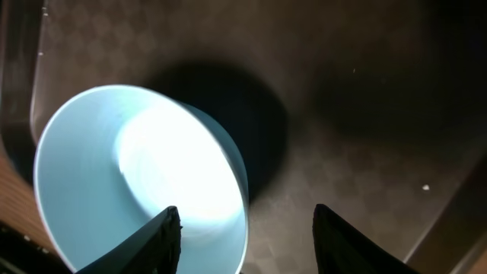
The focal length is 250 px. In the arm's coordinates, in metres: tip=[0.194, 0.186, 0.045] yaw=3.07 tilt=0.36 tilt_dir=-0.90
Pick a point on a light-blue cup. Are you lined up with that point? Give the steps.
Light-blue cup: at (138, 156)
Going straight down, the gripper lands at: (264, 178)
Gap right in the picture ~ -0.087 m
Gap up in the picture ~ 0.009 m
Picture right, in the arm's axes = (cos(yaw), sin(yaw)) = (cos(3.07), sin(3.07)) = (-0.997, 0.072)
Picture up, in the arm's axes = (-sin(yaw), cos(yaw)) = (-0.072, -0.997)
Move = gap right * picture right + gap up * picture up = -0.087 * (-0.997, 0.072) + 0.009 * (-0.072, -0.997) = (0.086, -0.015) m
Target = tip + move = (0.194, 0.186) + (0.086, -0.015) = (0.280, 0.171) m
Length of the move = sqrt(0.086**2 + (-0.015)**2) = 0.087 m
Lined up (within 0.02 m)? 0.087 >= 0.02, so no
